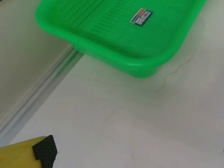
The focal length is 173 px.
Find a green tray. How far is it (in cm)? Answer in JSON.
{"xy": [127, 65], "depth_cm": 23.8}
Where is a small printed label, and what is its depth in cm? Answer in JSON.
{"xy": [141, 16], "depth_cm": 40.7}
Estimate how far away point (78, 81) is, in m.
0.338
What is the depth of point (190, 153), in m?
0.260
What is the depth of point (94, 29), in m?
0.400
